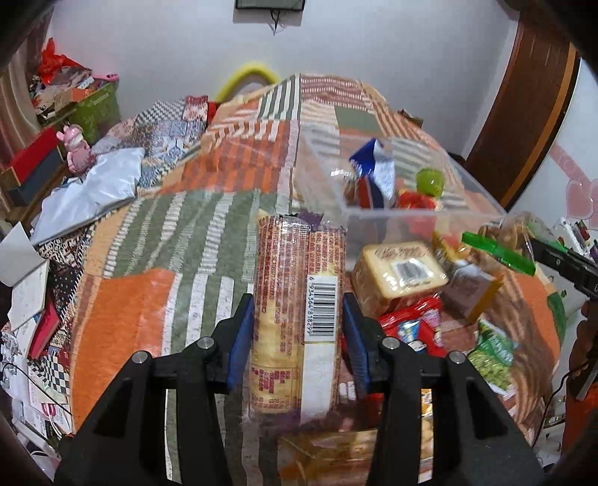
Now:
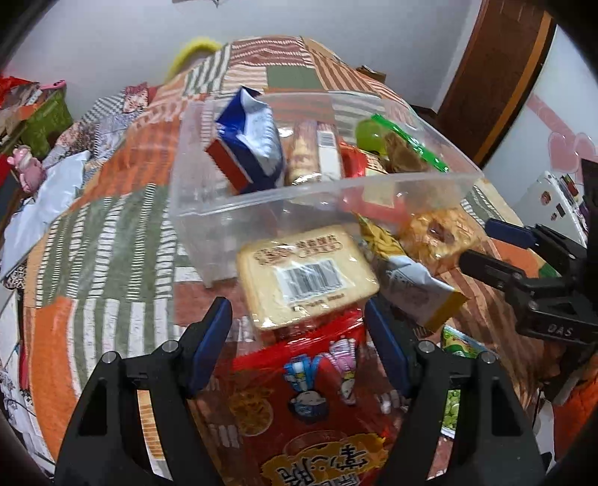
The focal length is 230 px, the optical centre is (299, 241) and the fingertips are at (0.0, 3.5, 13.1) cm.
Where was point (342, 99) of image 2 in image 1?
[400, 146]
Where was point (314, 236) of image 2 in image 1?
[408, 246]
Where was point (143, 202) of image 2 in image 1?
[251, 203]
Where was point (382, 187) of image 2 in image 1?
[447, 219]
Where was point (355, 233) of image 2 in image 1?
[429, 248]
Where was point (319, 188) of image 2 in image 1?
[413, 213]
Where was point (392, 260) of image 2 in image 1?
[456, 263]
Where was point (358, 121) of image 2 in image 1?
[418, 169]
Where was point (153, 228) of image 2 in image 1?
[260, 226]
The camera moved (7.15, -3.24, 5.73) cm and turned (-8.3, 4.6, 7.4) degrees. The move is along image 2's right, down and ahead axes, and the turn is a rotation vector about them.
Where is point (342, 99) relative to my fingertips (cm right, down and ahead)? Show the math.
Same point in image 1: (400, 146)
Lens distortion: too large to triangulate
Depth by eye ≈ 22.9 cm
Right of the camera ≈ 4.9 cm
Down from the camera ≈ -16.6 cm
Offset = (right, down, depth) − fingertips = (4.9, -16.6, 22.9) − (0.0, 3.5, 13.1) = (4.9, -20.1, 9.8) cm
Between the fingers? no
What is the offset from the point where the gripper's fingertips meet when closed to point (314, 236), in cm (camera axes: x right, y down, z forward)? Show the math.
Same point in image 1: (408, 246)
Lens distortion: too large to triangulate
Depth by eye ≈ 13.9 cm
Right of the camera = (x − centre x) × depth / focal length = (314 − 299) × 13.9 / 230 = 0.9 cm
Down from the camera = (y − centre y) × depth / focal length = (236 − 241) × 13.9 / 230 = -0.3 cm
Offset = (right, down, depth) − fingertips = (0.9, -0.3, 13.9) − (0.0, 3.5, 13.1) = (0.9, -3.8, 0.8) cm
Between the fingers? no
